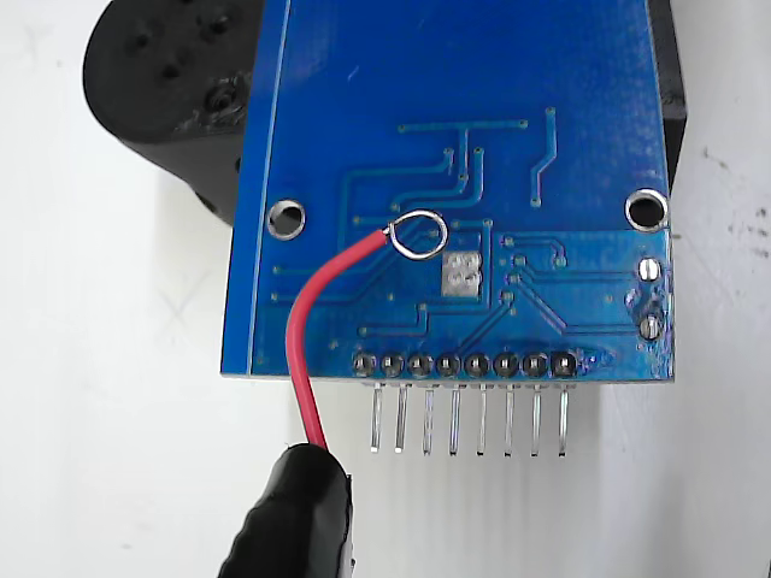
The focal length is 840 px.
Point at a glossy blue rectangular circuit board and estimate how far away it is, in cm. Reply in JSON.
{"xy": [504, 117], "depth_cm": 16.4}
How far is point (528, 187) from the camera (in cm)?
15.9
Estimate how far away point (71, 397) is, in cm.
25.2
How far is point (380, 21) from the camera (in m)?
0.177
